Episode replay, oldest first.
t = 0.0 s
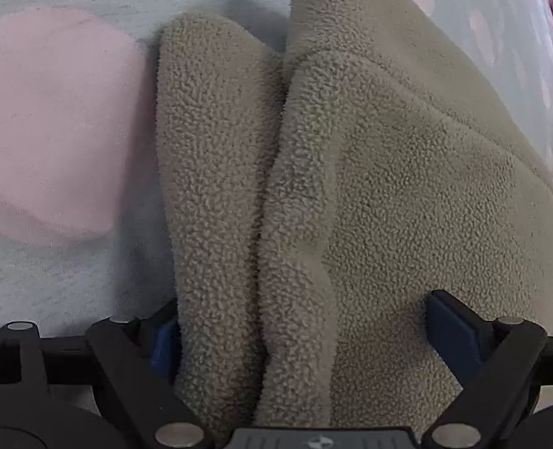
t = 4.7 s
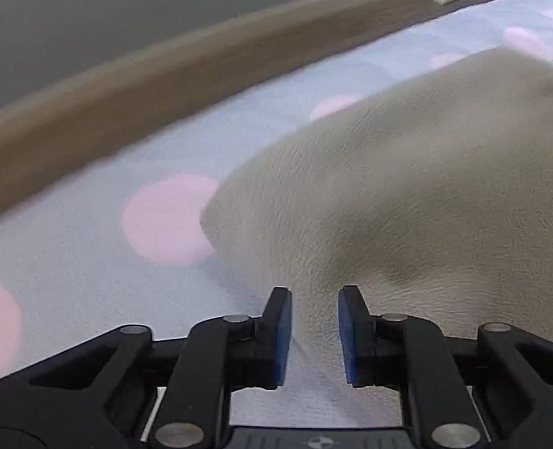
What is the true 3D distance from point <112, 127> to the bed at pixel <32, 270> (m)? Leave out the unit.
0.975

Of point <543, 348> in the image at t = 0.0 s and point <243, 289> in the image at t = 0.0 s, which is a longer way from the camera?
point <243, 289> in the image at t = 0.0 s

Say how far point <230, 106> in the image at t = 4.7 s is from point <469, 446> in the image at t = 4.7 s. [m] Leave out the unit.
0.331

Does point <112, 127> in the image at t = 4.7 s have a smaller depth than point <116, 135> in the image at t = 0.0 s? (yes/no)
no

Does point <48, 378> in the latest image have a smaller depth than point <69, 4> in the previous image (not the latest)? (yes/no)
yes

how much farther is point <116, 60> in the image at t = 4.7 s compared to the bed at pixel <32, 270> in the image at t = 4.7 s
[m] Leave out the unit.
0.893

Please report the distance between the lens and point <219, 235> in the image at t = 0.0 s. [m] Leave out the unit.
0.114

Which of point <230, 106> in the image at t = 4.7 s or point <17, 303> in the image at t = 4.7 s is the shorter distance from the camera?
point <17, 303> in the image at t = 4.7 s

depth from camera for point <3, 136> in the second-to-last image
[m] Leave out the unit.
0.108

